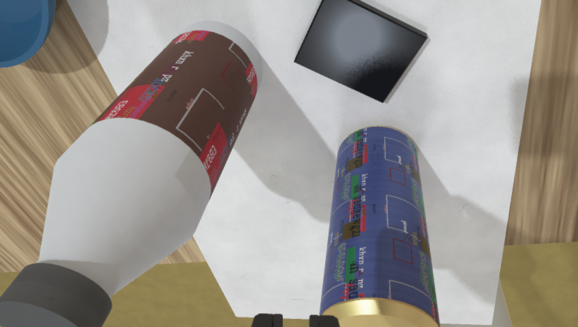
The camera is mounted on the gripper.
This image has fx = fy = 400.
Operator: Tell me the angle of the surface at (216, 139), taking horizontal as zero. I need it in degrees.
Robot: 90°
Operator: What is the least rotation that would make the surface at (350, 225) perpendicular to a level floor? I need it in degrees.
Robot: 0°
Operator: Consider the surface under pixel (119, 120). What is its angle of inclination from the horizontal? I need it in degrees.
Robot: 89°
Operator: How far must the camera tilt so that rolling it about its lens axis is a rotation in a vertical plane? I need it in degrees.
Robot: 50°
